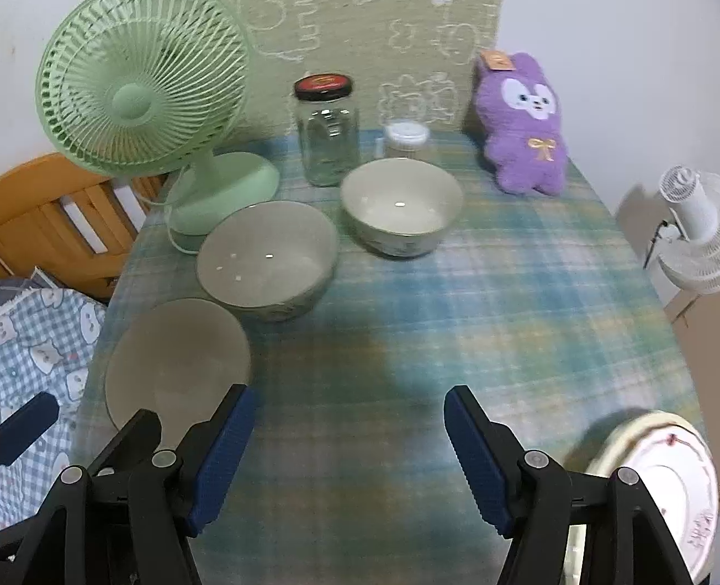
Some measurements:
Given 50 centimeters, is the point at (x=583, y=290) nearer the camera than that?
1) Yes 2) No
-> 1
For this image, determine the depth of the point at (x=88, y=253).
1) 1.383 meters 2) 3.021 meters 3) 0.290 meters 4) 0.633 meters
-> 4
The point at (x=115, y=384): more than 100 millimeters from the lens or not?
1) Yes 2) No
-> 1
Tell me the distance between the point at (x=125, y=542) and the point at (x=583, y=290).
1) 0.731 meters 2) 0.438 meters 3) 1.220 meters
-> 2
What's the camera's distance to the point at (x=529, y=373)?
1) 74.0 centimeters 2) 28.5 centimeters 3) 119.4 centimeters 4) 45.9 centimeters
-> 2
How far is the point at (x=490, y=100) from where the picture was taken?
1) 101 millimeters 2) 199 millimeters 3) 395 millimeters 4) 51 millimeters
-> 3
